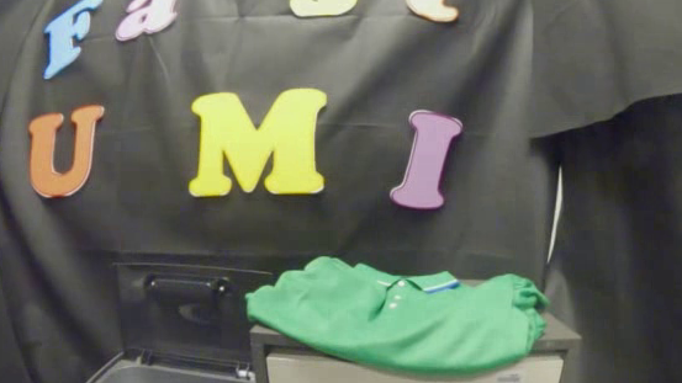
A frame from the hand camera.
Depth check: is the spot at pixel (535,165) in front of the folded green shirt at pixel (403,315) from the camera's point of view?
No
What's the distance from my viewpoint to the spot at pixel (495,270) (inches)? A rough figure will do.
39
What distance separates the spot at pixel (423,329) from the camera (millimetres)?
383
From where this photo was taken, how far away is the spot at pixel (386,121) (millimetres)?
1041
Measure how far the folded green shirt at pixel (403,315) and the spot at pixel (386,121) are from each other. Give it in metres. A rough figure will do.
0.72
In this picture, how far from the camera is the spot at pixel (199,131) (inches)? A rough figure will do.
41
